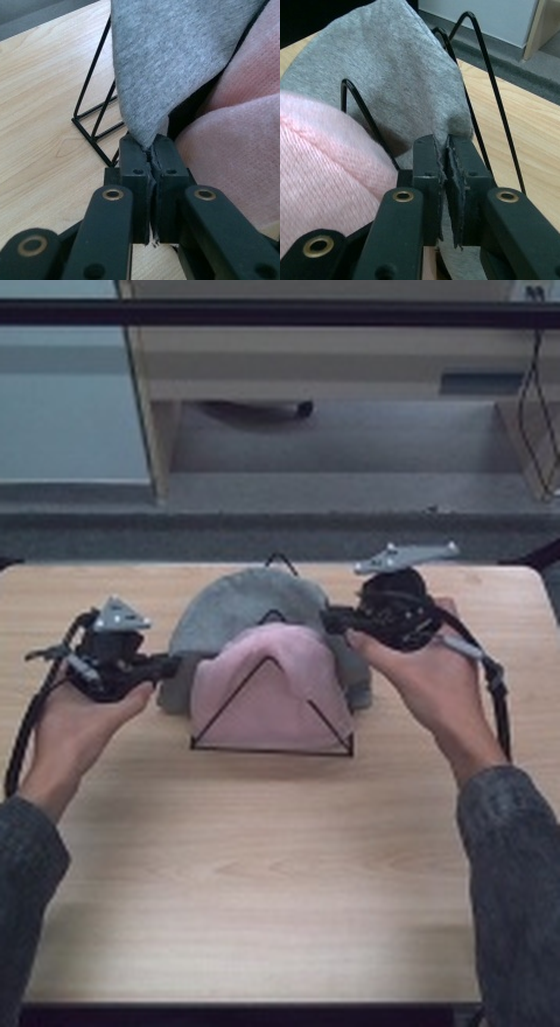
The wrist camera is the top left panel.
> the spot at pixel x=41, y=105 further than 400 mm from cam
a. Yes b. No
b
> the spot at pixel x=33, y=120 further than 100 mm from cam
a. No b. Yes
b
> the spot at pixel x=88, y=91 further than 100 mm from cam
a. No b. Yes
b
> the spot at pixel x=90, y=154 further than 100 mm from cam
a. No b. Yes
b
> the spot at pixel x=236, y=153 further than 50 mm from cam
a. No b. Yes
b
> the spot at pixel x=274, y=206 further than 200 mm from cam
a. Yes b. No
b
